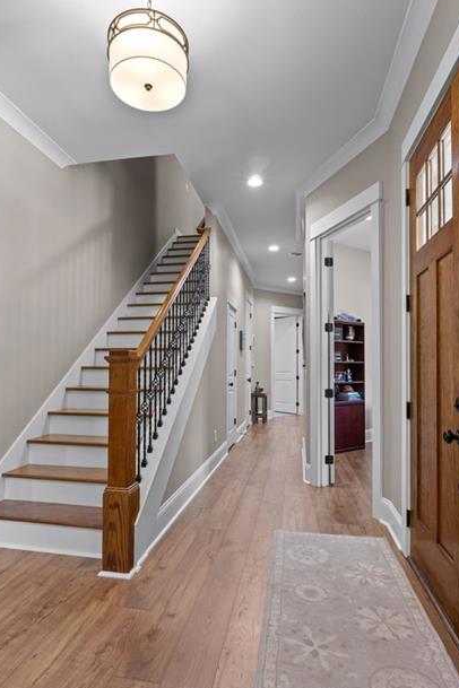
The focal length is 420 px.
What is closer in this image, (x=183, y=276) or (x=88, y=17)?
(x=88, y=17)

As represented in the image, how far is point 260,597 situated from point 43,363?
2358 mm

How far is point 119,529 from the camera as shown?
7.41ft

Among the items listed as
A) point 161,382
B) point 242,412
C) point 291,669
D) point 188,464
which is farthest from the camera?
point 242,412

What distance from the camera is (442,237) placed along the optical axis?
197 centimetres

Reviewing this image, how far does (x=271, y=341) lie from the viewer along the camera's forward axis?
9.40 meters

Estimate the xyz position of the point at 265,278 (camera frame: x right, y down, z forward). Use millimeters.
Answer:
(748, -1390, 8803)

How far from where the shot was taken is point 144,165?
537 cm

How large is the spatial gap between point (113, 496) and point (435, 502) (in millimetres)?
1661

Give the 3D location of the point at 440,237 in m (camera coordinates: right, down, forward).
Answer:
(1.01, -0.51, 2.01)

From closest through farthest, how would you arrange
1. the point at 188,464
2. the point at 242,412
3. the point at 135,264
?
the point at 188,464
the point at 135,264
the point at 242,412

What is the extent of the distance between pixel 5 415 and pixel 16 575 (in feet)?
3.58

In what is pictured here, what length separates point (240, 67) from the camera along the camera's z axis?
2417mm

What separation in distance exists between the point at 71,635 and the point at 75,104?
9.96ft

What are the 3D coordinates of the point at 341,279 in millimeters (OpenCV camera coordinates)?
(1822, -1049, 6785)

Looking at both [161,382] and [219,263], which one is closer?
[161,382]

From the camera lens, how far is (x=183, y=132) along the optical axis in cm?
313

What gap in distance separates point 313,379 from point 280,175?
1989mm

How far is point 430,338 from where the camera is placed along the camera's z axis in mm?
2155

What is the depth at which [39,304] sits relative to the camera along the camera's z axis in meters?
3.23

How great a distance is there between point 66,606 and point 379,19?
328 cm

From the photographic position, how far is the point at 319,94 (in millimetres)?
2698
